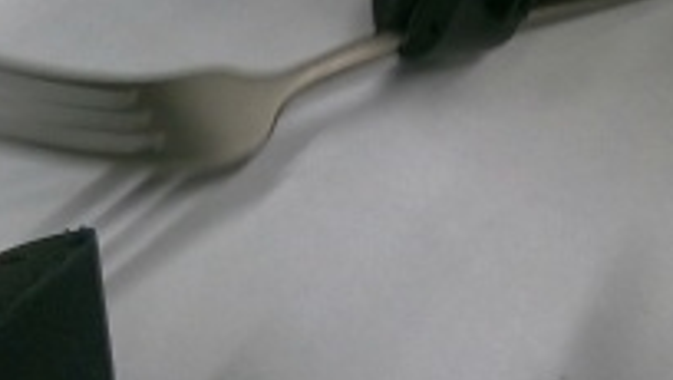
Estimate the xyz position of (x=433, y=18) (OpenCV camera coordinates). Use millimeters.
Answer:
(20, -35, 147)

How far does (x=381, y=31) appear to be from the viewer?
15.6cm

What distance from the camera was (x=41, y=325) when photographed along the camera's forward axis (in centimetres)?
7.6

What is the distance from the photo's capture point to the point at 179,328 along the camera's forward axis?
0.407 ft

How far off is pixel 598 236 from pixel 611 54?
2.25 inches

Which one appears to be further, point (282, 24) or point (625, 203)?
point (282, 24)

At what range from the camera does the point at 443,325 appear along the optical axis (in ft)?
0.420

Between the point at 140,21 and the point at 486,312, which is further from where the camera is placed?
the point at 140,21

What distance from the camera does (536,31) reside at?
178 mm

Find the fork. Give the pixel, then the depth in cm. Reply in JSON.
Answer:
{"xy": [189, 110], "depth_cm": 14.3}

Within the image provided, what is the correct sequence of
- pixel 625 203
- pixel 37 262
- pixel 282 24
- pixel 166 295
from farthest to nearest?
pixel 282 24
pixel 625 203
pixel 166 295
pixel 37 262

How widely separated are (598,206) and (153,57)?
0.101 metres

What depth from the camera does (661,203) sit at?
5.90 inches

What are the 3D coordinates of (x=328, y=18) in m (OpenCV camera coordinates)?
(-0.002, -0.041, 0.172)

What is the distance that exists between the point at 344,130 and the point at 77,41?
0.200ft

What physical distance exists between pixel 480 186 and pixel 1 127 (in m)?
0.095

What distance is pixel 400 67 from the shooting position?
0.540 feet

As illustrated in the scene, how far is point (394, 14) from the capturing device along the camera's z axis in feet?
0.498
